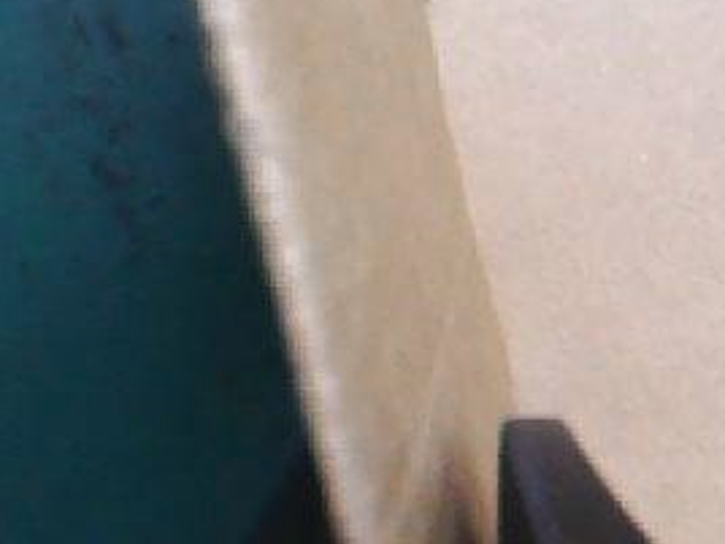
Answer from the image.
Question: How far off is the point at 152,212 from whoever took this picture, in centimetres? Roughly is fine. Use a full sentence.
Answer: Looking through the camera, the point at 152,212 is about 18 centimetres away.

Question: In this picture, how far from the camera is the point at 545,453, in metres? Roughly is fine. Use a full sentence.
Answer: Relative to the camera, the point at 545,453 sits at a depth of 0.11 metres.

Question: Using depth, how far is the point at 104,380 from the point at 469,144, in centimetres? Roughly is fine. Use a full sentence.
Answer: Measured in 3D, the distance from the point at 104,380 to the point at 469,144 is 6 centimetres.

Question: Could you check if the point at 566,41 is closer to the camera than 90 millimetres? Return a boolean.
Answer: False

